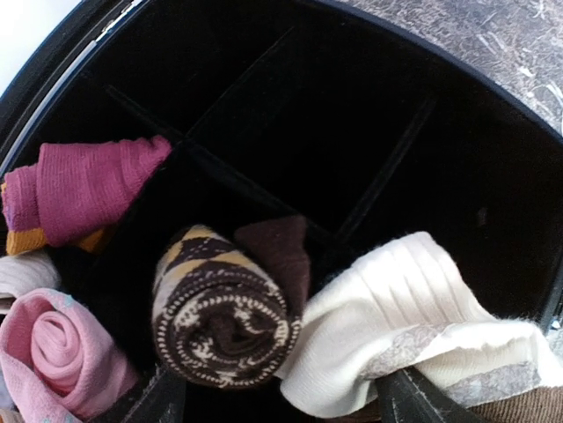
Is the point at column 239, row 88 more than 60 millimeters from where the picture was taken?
yes
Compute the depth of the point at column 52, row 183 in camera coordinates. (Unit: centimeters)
about 11.5 centimeters
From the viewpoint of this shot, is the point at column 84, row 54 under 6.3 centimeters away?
no
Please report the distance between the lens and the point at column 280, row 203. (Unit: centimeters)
about 11.2 centimeters
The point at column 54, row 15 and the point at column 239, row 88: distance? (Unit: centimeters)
about 12.5 centimeters
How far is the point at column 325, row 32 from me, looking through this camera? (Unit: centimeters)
about 12.2 centimeters
